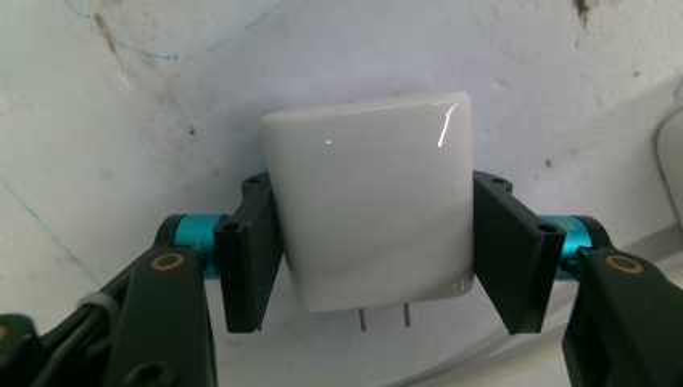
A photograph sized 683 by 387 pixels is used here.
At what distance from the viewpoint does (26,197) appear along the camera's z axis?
0.358 feet

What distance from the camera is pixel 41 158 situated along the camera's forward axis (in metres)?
0.105

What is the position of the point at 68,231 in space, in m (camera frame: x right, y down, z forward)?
(-0.089, 0.012, 0.112)

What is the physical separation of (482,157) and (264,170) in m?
0.064

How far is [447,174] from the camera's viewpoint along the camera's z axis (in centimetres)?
7.1

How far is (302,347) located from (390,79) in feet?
0.310

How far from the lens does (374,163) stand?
7.0 cm

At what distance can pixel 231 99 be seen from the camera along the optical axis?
9.9cm

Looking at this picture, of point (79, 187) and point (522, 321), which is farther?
point (79, 187)

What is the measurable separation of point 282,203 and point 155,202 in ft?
0.187

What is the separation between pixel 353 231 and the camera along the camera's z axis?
74 mm

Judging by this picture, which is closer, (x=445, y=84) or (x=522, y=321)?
(x=522, y=321)

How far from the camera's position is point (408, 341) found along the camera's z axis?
0.401ft

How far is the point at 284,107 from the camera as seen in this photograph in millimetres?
99

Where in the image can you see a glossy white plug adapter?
(371, 186)

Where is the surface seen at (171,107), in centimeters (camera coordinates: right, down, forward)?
(-4.9, -2.5, 10.0)

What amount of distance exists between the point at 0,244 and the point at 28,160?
0.033m

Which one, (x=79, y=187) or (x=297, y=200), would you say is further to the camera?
(x=79, y=187)
